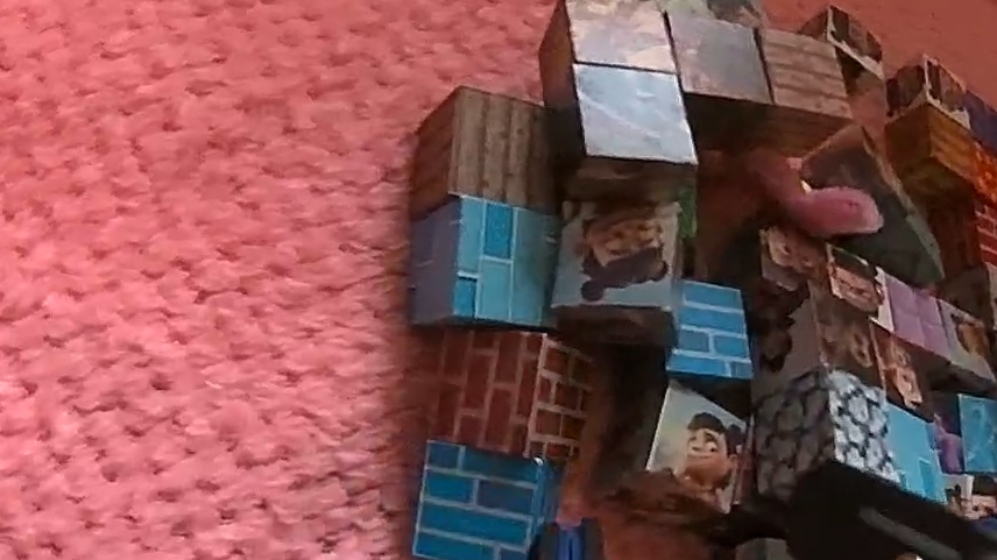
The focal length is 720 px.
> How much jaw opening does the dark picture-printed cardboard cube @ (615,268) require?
2.1 cm
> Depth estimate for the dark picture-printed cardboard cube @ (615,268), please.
12.3 cm
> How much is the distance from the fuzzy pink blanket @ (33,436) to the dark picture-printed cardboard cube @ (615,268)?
10.5 cm
